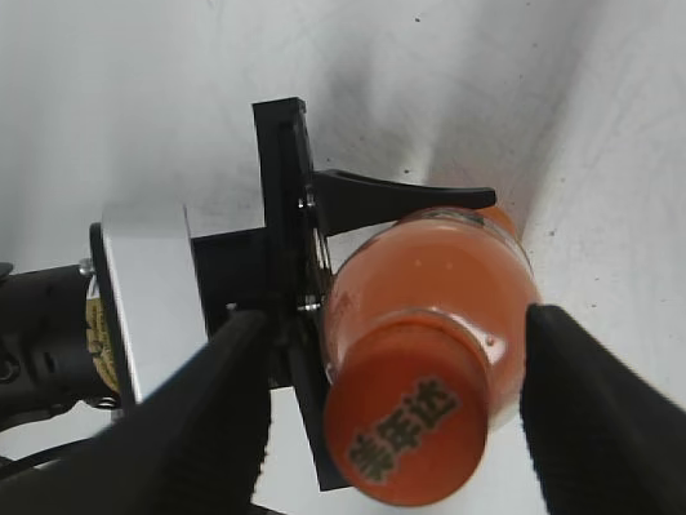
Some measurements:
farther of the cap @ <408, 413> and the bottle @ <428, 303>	bottle
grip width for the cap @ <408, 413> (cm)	3
